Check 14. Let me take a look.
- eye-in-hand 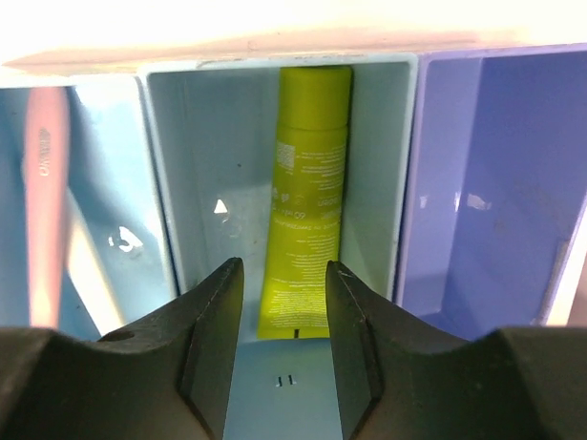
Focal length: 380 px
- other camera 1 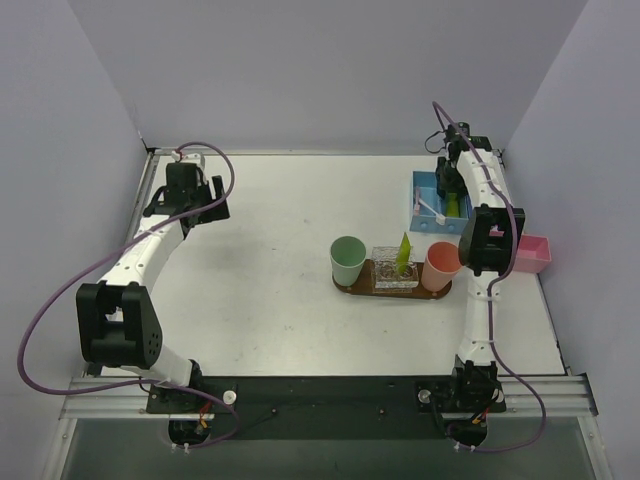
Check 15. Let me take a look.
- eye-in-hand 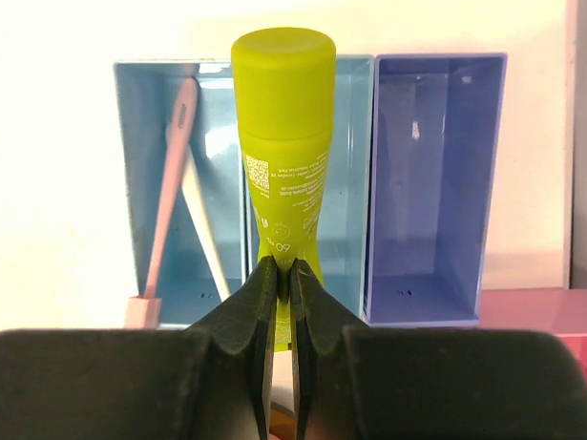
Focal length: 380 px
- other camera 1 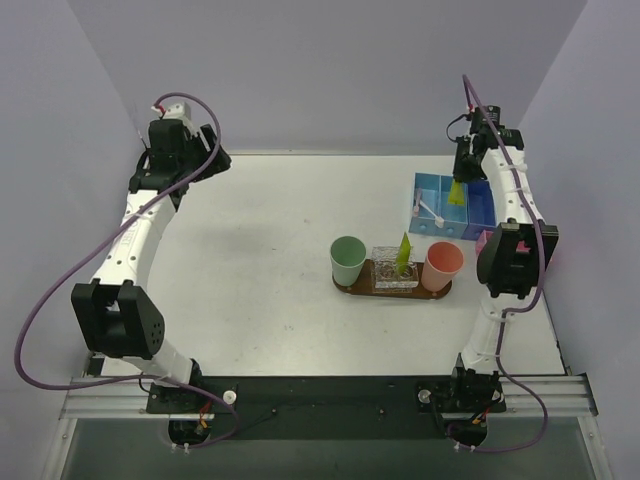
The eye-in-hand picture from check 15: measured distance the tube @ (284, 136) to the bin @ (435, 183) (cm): 22.8
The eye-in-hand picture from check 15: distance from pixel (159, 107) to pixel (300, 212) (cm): 18.9
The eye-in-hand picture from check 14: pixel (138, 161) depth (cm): 16.5
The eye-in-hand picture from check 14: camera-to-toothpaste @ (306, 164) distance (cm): 15.7
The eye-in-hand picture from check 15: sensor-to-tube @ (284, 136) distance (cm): 10.1
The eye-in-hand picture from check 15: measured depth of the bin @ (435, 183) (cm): 29.8
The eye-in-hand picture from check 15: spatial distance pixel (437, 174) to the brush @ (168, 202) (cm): 20.4
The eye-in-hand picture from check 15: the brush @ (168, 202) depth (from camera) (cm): 24.8
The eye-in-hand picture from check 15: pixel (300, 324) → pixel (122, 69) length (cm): 19.6
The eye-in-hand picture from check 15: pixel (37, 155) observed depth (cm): 29.1
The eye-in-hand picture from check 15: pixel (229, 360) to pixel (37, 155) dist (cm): 32.2
